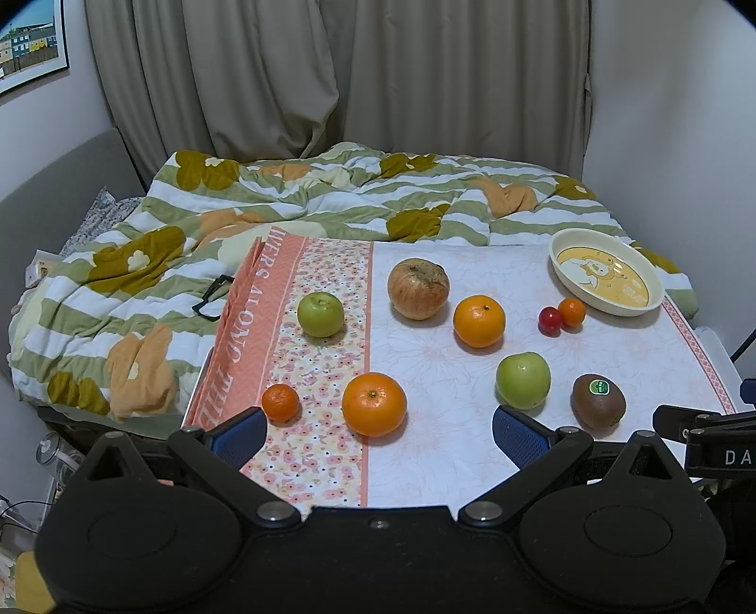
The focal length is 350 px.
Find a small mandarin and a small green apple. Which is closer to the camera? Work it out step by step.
Small mandarin: pixel (280, 403), depth ≈ 31.3 cm
Small green apple: pixel (320, 314), depth ≈ 37.6 cm
Depths: 31.3 < 37.6
Closer to the camera: small mandarin
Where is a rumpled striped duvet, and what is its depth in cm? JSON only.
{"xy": [331, 199], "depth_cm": 100.2}
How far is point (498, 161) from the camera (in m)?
1.293
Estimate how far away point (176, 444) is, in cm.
8.4
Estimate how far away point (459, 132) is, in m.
1.361
